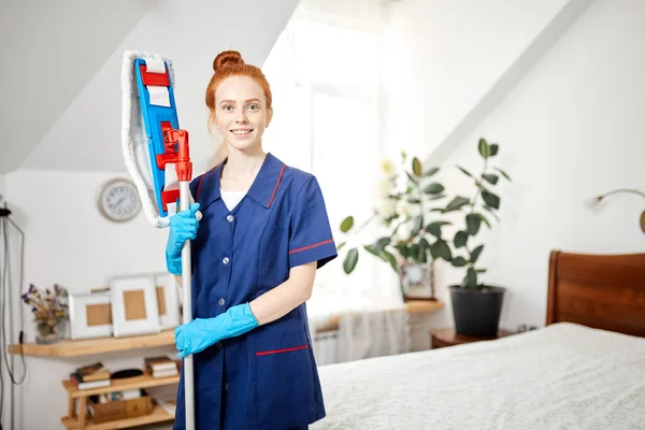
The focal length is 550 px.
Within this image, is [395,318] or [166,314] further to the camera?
[395,318]

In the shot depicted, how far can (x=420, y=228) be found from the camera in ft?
9.78

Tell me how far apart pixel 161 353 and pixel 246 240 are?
1.93m

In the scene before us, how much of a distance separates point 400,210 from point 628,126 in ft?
4.55

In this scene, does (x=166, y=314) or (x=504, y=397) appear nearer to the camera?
(x=504, y=397)

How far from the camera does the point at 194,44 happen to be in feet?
7.39

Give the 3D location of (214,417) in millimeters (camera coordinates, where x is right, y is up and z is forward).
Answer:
(-224, -421, 1144)

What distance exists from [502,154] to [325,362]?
1.57 metres

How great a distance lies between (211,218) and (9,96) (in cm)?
141

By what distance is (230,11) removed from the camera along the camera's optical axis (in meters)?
2.21

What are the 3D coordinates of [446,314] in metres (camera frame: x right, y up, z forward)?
(0.79, -0.64, 3.52)

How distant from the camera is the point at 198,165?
284 cm

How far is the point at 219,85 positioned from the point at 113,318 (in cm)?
174

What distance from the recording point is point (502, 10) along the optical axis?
2961 mm

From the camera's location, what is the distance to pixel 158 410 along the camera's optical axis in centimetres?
260

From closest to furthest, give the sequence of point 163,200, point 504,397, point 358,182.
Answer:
point 163,200
point 504,397
point 358,182

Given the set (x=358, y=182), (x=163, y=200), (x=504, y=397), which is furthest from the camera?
(x=358, y=182)

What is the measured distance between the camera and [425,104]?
3461mm

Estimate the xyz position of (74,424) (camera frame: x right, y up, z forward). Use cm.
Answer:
(-110, -93, 244)

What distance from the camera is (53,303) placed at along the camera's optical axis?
249 centimetres

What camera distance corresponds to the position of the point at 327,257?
1.16 meters

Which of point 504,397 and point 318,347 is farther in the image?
point 318,347

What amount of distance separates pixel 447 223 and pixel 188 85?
1501 millimetres
